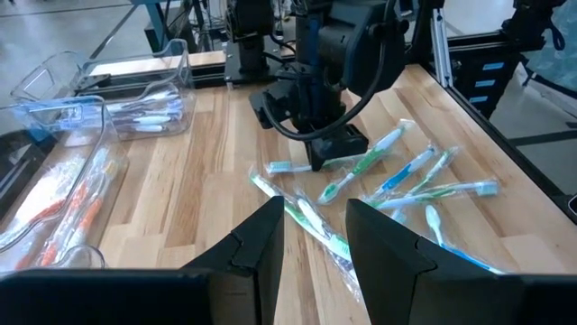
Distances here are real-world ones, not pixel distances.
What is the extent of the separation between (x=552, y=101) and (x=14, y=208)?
268.0 cm

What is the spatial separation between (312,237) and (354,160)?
5.75 inches

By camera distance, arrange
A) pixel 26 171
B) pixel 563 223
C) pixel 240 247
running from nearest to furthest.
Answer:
pixel 240 247 → pixel 563 223 → pixel 26 171

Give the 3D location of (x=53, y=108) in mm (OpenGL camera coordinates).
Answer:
(-356, 84, -434)

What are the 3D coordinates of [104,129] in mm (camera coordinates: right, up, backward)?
(-253, 48, -393)

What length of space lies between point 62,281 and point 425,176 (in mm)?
422

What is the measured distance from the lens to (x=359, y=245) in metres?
0.091

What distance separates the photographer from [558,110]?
6.121 feet

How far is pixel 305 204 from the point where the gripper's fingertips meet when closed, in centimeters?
26.3

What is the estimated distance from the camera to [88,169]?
0.424 m

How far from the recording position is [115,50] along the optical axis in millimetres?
2948

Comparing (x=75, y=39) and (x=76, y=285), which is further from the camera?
(x=75, y=39)

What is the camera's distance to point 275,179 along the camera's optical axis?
42.0cm

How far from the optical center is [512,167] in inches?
15.91

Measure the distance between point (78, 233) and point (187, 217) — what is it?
0.447 feet

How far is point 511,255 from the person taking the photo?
0.311 meters

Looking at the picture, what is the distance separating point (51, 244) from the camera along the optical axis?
0.355 meters

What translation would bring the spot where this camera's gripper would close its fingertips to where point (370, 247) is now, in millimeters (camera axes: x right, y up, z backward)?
(12, -4, 28)

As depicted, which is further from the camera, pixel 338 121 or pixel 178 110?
pixel 178 110

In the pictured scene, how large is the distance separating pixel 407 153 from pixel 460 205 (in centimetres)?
10.9

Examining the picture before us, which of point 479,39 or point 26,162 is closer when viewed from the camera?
point 26,162

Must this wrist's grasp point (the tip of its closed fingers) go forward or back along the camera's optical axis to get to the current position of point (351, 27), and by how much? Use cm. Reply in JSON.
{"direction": "forward", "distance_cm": 14.7}

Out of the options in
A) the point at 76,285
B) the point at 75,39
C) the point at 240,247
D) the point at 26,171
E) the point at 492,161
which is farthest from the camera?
the point at 75,39

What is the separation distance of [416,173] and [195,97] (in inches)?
17.44

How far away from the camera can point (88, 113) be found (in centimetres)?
46.1

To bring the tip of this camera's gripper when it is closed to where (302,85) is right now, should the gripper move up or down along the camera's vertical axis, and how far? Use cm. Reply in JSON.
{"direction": "up", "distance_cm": 11.0}

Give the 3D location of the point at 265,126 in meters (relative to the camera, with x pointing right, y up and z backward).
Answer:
(-0.030, 0.045, -0.349)
